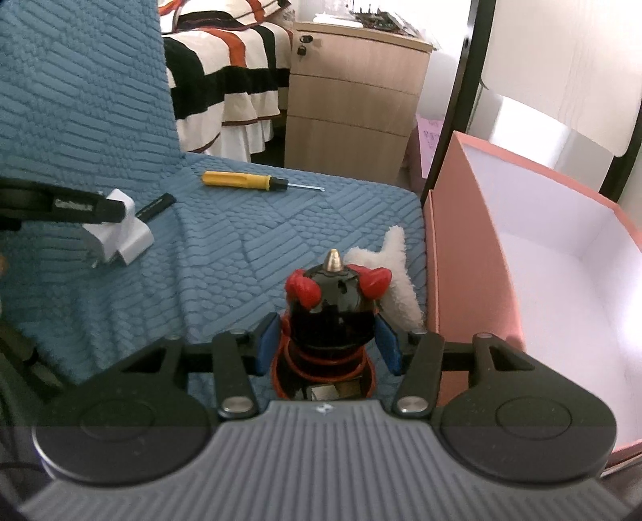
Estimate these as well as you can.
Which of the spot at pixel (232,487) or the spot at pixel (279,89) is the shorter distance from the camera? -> The spot at pixel (232,487).
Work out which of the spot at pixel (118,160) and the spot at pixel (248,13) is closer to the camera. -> The spot at pixel (118,160).
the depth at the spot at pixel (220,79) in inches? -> Approximately 21.5 inches.
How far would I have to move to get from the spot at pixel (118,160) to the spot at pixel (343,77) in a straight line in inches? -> Approximately 27.6 inches.
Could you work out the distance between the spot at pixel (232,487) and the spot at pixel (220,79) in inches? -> Approximately 27.2 inches.
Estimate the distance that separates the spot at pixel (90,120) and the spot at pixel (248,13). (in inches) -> Approximately 28.4 inches.
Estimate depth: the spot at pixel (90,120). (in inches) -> Approximately 9.1 inches.
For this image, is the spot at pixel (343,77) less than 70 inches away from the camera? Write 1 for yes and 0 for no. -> 1
